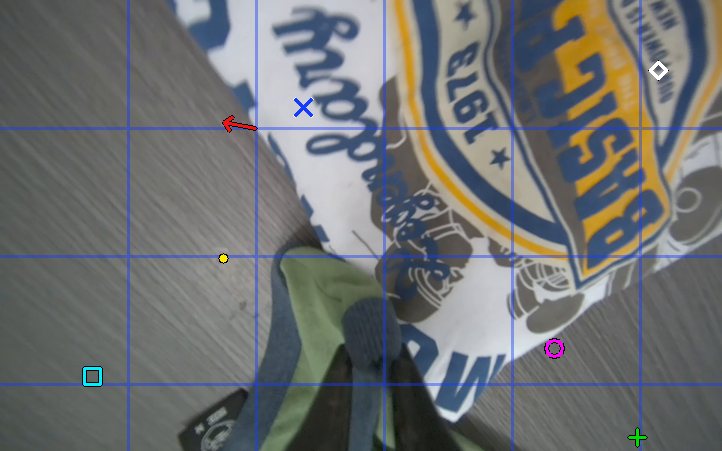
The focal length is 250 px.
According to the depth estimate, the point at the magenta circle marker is 14.6 centimeters from the camera.
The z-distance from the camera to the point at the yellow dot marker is 12.1 centimeters.
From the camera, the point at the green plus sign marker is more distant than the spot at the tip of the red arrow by 5.5 centimeters.
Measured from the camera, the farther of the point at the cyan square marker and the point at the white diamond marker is the point at the cyan square marker.
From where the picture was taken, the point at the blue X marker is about 8.6 centimeters away.
